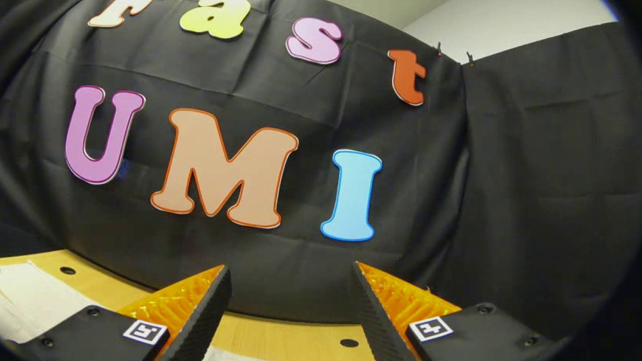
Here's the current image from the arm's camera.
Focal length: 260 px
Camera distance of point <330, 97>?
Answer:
75 cm.
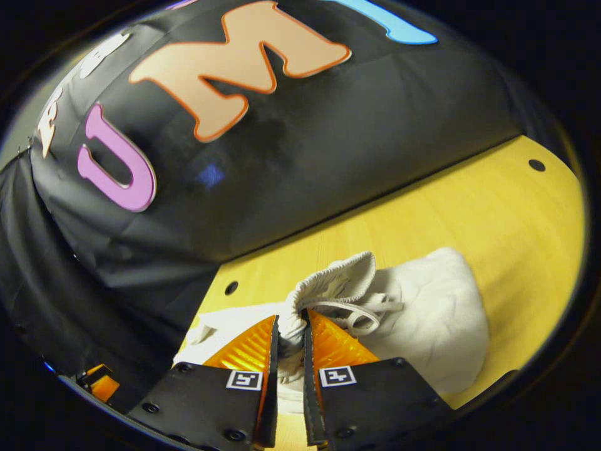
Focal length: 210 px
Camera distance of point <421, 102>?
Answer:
32 cm.
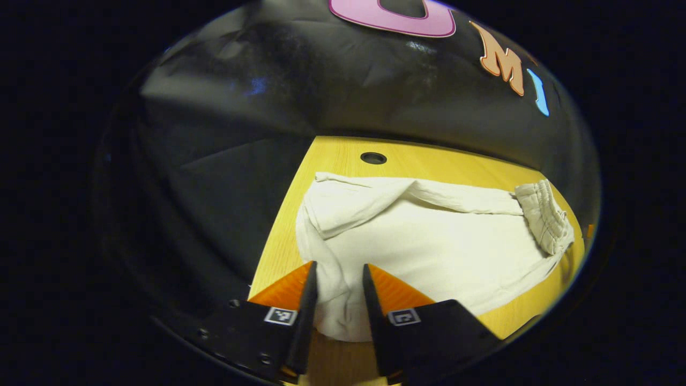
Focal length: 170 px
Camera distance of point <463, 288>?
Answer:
11 cm.
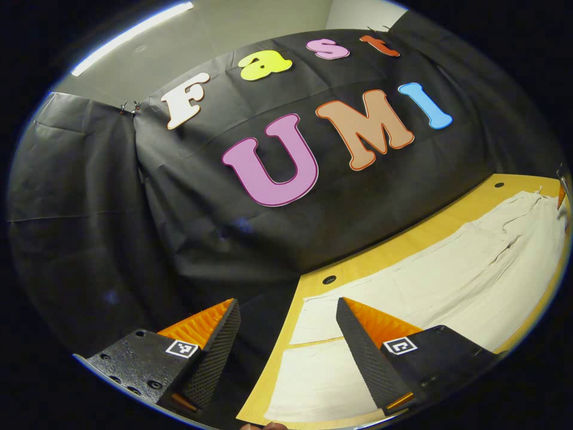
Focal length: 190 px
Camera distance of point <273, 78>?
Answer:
63 cm.
